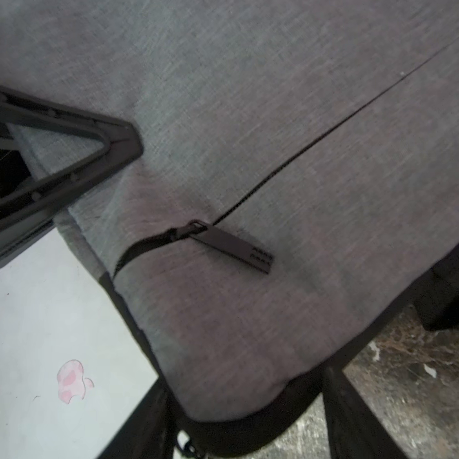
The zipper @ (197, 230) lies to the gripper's left.
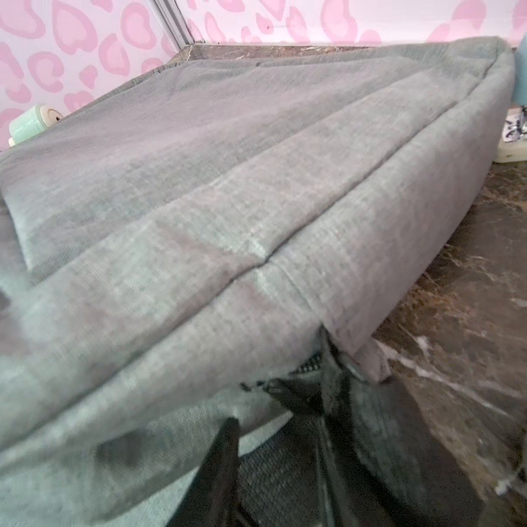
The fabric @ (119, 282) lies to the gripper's left.
